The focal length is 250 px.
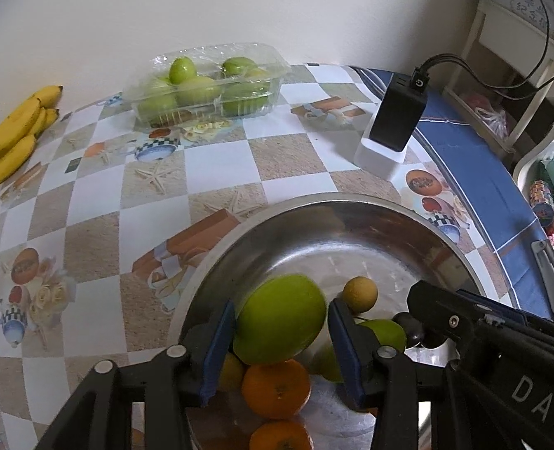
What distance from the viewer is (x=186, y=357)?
0.073 meters

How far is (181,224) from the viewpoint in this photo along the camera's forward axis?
198 mm

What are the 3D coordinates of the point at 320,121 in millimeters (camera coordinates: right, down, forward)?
(52, -126, 286)

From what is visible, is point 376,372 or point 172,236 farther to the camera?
point 172,236

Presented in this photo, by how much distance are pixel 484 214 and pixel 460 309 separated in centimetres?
25.0

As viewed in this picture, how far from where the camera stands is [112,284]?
0.543 feet

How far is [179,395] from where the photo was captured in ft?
0.193

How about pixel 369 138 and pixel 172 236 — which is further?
pixel 369 138

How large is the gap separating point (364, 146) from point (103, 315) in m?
0.274

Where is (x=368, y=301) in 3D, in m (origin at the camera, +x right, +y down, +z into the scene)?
(0.062, 0.052, 0.158)

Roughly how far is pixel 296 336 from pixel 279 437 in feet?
0.214

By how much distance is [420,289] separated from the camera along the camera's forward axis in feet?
0.352

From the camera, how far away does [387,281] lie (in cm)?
18.4

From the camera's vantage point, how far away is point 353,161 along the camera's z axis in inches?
10.06

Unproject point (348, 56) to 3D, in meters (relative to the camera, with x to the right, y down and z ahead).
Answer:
(0.131, -0.316, 0.383)

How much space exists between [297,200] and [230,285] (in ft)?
0.245

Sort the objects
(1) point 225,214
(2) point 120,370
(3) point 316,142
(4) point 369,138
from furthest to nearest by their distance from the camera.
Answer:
(3) point 316,142
(4) point 369,138
(1) point 225,214
(2) point 120,370

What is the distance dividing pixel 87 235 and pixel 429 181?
14.27 inches

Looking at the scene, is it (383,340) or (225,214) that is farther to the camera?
(225,214)

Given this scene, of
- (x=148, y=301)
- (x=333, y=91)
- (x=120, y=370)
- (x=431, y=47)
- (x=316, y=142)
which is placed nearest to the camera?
(x=120, y=370)

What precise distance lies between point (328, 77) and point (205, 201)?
300 mm

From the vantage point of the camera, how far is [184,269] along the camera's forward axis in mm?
179

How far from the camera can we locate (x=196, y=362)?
72 millimetres
